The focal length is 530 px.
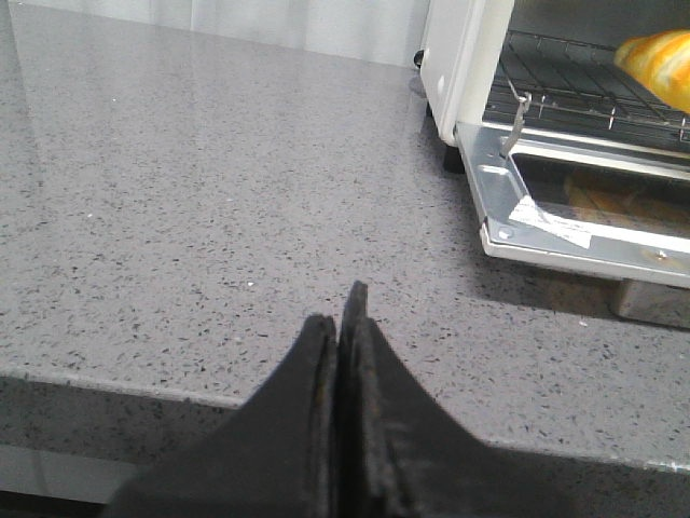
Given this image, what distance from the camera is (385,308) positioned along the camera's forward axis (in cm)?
24.2

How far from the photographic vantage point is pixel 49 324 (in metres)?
0.20

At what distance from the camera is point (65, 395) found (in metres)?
0.18

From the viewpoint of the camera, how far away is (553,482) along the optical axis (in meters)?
0.19

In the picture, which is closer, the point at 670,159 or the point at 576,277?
the point at 576,277

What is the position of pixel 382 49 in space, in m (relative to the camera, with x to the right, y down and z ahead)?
(0.050, -0.254, 0.727)

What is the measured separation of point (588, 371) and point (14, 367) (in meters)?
0.22

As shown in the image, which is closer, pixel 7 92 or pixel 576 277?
pixel 576 277

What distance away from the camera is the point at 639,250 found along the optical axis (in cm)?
25.2

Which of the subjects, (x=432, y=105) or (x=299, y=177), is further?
(x=432, y=105)

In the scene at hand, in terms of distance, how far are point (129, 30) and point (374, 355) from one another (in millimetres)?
701

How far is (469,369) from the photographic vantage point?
213 mm

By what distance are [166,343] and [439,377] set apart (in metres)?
0.11

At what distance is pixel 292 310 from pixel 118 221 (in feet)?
0.36

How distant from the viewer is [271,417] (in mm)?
75

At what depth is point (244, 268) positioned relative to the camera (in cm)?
25.3

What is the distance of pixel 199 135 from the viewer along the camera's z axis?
0.40 m

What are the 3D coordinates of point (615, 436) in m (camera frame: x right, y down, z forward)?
(0.097, 0.073, 0.193)

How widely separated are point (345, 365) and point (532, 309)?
17.3 centimetres

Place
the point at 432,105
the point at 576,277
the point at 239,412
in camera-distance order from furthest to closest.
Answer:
the point at 432,105 > the point at 576,277 > the point at 239,412

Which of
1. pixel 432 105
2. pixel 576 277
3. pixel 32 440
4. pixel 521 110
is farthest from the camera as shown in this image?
pixel 432 105

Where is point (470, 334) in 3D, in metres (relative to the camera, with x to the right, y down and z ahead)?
(0.055, 0.044, 0.233)

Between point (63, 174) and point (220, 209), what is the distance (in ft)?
0.32
